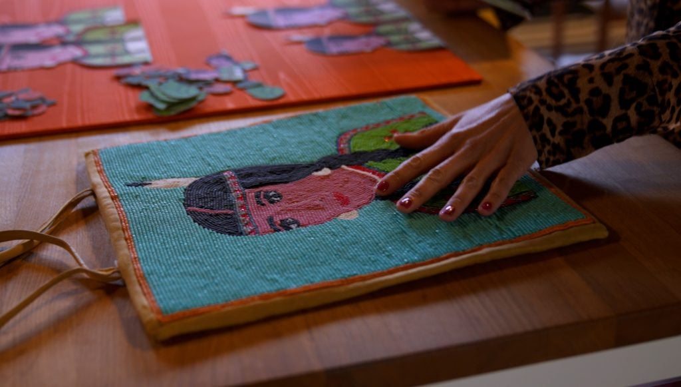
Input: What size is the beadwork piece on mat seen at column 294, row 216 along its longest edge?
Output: Approx. 43.0 cm
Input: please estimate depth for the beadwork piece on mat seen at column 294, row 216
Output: Approx. 100.3 cm
